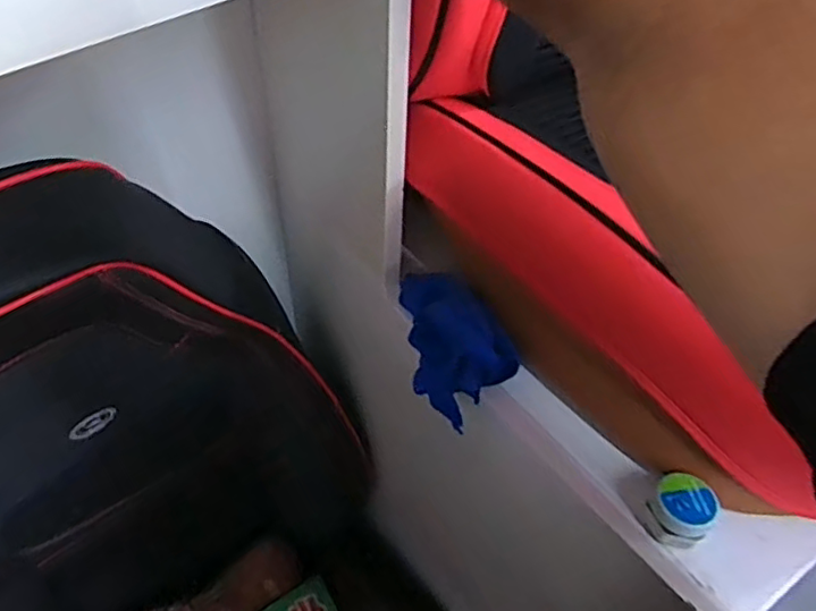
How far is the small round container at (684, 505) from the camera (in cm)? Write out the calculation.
Opposite edges: (684, 472), (684, 548)
Real span ≈ 5.1 cm
Apparent span = 548 - 472 = 76 px
Focal length ≈ 670 px
Distance = focal length · real span / apparent span = 670 · 5.1 / 76 = 45.0 cm
